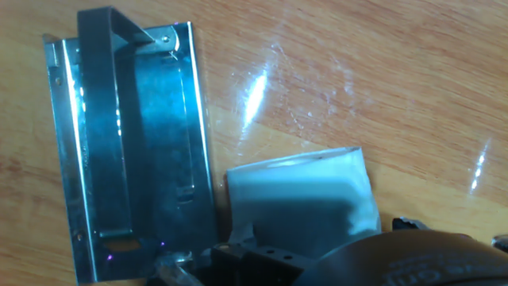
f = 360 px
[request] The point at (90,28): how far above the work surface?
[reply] Approx. 8.1 centimetres.
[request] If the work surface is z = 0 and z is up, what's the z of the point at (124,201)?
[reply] Approx. 8.5 centimetres.
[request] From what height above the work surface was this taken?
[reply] Approx. 27.5 centimetres.
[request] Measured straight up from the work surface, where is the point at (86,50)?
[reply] Approx. 8.2 centimetres.
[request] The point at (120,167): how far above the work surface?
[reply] Approx. 8.5 centimetres.
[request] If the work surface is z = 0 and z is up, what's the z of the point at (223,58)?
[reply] Approx. 0.0 centimetres.
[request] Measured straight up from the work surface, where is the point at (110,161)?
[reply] Approx. 8.5 centimetres.
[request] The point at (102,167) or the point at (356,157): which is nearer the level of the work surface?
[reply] The point at (356,157).
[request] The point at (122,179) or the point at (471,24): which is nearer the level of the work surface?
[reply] The point at (471,24).
